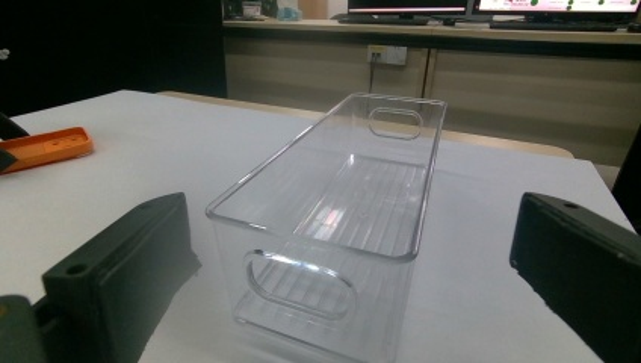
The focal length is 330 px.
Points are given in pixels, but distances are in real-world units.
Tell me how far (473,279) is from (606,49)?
104.8 cm

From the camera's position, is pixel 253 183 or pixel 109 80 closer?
pixel 253 183

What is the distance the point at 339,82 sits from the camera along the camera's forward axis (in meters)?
1.60

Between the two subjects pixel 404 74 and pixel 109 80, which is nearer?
pixel 109 80

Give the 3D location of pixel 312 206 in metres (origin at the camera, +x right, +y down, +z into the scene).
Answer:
(-0.007, 0.023, 0.291)

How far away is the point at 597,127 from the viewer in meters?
1.30

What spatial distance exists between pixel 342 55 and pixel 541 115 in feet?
2.93

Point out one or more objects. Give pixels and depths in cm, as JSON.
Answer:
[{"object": "orange case", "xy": [46, 148], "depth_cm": 39.3}]

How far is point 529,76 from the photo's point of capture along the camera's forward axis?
1.31 meters

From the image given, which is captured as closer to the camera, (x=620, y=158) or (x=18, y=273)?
(x=18, y=273)

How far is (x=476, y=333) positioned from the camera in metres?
0.18

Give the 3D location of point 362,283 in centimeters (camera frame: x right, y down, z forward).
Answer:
(1.8, 4.3, 13.8)

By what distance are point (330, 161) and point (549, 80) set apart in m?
1.38

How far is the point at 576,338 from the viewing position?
0.18 meters

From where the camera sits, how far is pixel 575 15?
54.32 inches

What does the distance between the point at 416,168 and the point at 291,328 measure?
0.768ft

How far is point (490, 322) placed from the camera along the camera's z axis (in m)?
0.19

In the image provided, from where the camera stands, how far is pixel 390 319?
0.475ft
